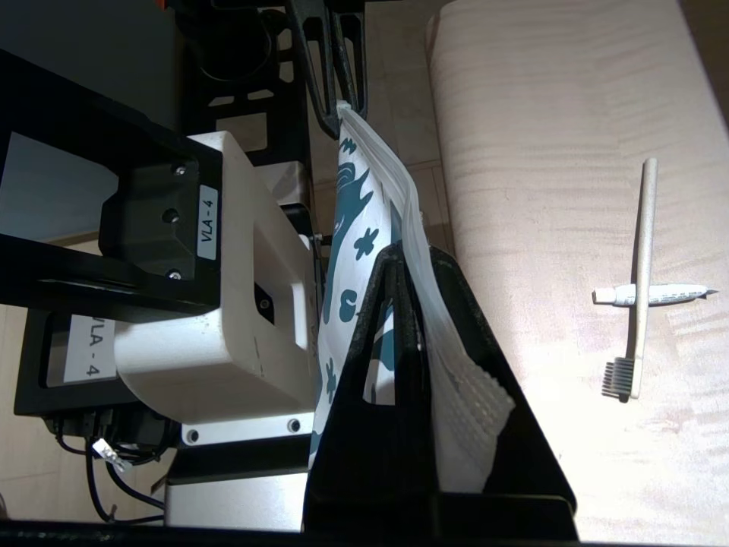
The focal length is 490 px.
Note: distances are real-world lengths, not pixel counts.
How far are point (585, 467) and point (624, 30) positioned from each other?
34.4 centimetres

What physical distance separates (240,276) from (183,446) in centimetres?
25.7

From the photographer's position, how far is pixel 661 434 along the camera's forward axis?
0.301 meters

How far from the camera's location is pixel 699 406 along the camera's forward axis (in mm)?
303

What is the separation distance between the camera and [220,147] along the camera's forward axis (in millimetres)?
279

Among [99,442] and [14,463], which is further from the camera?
[14,463]

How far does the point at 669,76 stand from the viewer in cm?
37.9

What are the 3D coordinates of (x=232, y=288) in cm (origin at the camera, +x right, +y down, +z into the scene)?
(-7.0, 0.7, 26.2)

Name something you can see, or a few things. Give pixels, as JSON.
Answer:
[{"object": "bag", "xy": [360, 228]}]

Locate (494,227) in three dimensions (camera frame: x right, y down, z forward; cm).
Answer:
(9.8, -3.5, 36.9)

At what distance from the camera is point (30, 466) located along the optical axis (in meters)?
1.183

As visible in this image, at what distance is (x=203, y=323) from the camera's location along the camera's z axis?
0.243 m

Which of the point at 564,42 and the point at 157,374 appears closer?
the point at 157,374

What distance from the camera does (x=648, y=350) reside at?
0.320 metres

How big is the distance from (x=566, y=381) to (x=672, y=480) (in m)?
0.081

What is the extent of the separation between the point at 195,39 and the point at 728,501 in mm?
594

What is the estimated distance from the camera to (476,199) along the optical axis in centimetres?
38.3

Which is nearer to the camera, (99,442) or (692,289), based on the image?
(692,289)
